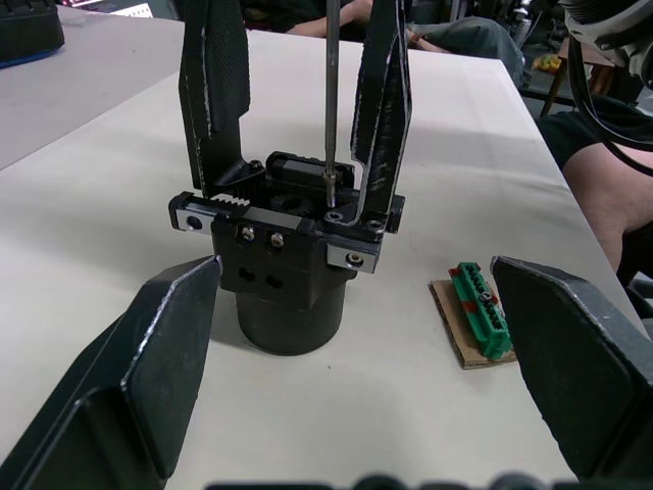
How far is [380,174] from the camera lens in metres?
0.122

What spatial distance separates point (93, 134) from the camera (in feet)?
1.057

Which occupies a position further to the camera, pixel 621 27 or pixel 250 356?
pixel 621 27

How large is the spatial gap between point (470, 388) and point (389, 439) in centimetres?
4.2

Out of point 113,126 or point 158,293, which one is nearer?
point 158,293

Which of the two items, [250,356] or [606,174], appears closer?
[250,356]

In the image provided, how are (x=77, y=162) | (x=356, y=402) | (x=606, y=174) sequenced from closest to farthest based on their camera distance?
(x=356, y=402), (x=77, y=162), (x=606, y=174)

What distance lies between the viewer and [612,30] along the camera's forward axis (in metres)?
0.231

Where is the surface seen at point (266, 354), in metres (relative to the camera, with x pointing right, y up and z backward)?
(-0.025, -0.048, -0.169)

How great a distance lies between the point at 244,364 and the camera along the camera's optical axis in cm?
16.4

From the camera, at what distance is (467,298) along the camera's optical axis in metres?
0.184

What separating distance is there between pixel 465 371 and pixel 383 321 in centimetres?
4.2

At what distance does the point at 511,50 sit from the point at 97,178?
1.276m

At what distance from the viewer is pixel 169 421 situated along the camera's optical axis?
0.068m

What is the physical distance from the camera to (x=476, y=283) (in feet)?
0.613

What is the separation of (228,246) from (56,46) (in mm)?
493

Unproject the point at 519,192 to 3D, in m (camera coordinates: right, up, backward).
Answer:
(0.143, 0.036, -0.288)

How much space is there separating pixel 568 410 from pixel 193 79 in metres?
0.124

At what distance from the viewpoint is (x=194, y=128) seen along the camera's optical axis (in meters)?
0.126

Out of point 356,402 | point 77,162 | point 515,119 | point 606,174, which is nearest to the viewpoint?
point 356,402

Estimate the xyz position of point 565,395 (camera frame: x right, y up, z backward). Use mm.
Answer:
(45, -29, -72)

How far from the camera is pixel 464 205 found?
10.63 inches

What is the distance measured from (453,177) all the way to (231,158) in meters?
0.202
